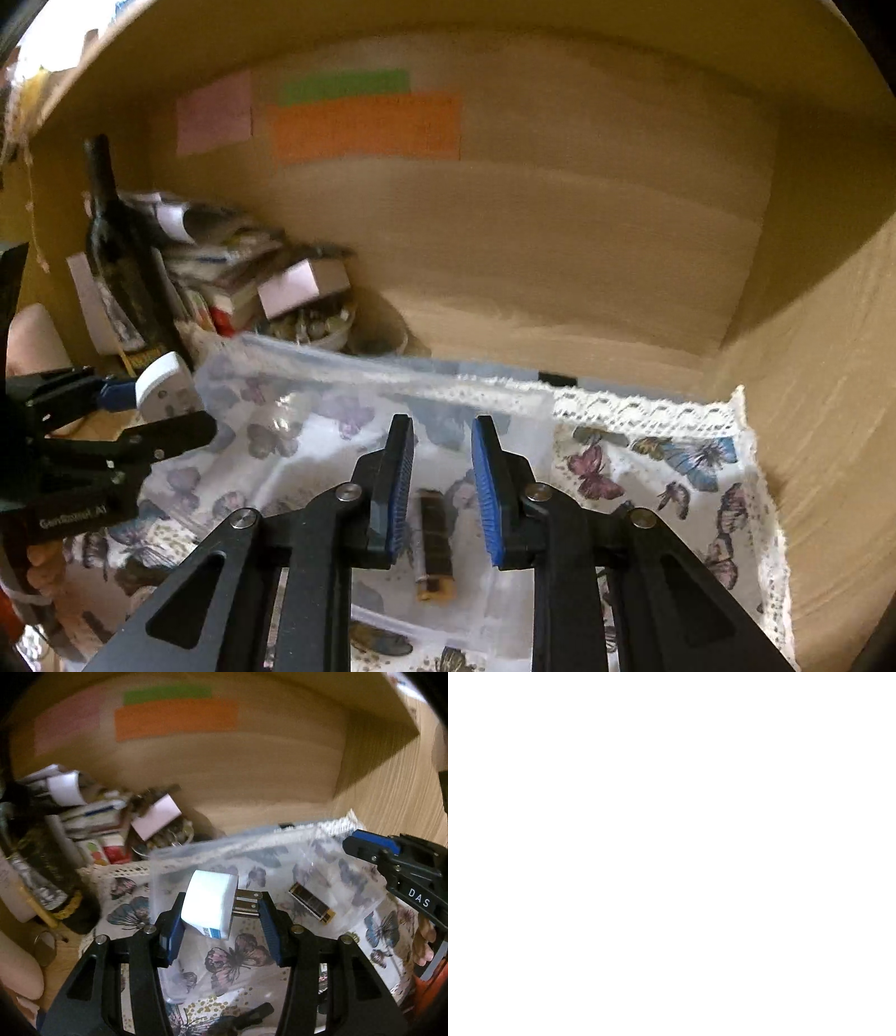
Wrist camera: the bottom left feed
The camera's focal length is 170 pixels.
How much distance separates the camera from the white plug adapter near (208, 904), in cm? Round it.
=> Depth: 9 centimetres.
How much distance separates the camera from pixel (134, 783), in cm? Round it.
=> Depth: 25 centimetres.
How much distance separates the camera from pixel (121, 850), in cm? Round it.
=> Depth: 21 centimetres.
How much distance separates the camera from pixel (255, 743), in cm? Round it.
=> Depth: 28 centimetres.
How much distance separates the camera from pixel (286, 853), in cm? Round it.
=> Depth: 31 centimetres.
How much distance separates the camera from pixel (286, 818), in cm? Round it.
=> Depth: 42 centimetres.
